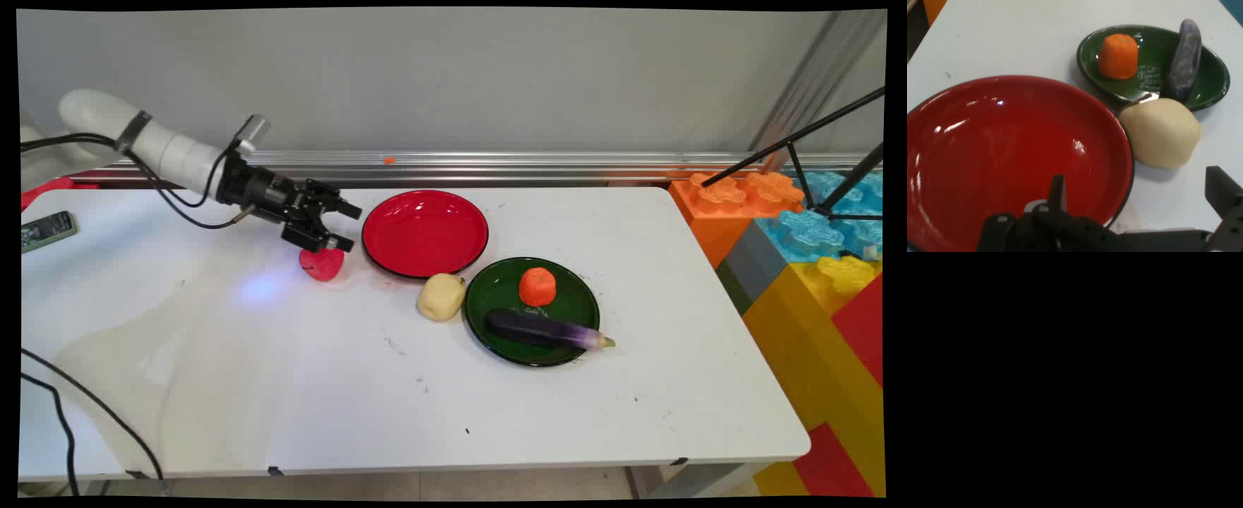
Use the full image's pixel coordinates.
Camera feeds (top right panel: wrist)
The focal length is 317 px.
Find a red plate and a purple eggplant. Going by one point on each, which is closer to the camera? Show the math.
Red plate: pixel (1006, 152), depth ≈ 35.5 cm
Purple eggplant: pixel (1186, 57), depth ≈ 45.8 cm
Compare the depths: 35.5 < 45.8
Answer: red plate
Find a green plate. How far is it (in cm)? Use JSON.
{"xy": [1091, 52], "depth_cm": 50.7}
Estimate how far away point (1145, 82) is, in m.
0.483
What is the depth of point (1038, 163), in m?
0.348
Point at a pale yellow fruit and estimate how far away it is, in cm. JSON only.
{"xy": [1161, 132], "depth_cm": 31.8}
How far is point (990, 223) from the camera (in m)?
0.117
